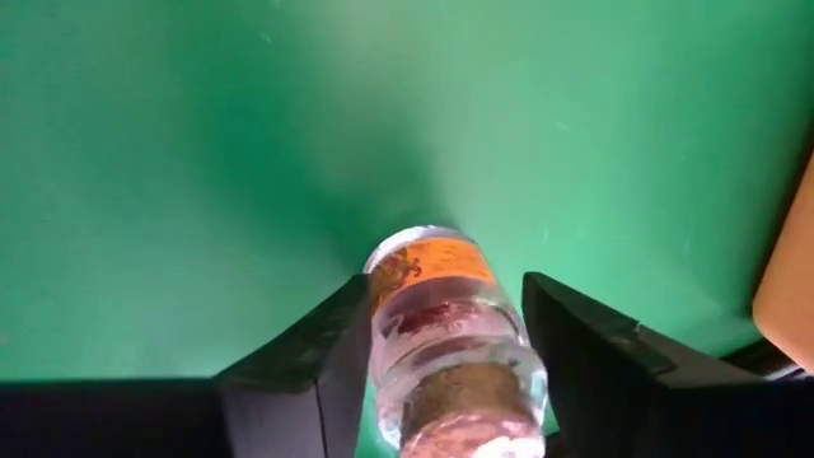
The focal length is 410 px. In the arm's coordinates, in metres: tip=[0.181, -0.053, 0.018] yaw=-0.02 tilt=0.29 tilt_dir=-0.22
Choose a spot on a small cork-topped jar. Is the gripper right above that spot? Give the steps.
Small cork-topped jar: at (455, 367)
Where the gripper would land: (446, 299)
Error right in the picture: about -0.009 m (measured parallel to the ground, though from here the point appears right of the landing spot)
Error up in the picture: about 0.002 m
Picture right, in the arm's axes = (cos(yaw), sin(yaw)) = (cos(-0.02), sin(-0.02)) = (1.000, -0.020)
Picture up, in the arm's axes = (-sin(yaw), cos(yaw)) = (0.020, 1.000)
Move = error right * picture right + error up * picture up = -0.009 * (1.000, -0.020) + 0.002 * (0.020, 1.000) = (-0.009, 0.002) m
New position = tip + move = (0.181, -0.053) + (-0.009, 0.002) = (0.172, -0.051) m
Length of the move = sqrt((-0.009)^2 + 0.002^2) = 0.009 m
Lined up (within 0.02 m)? 0.009 < 0.02, so yes
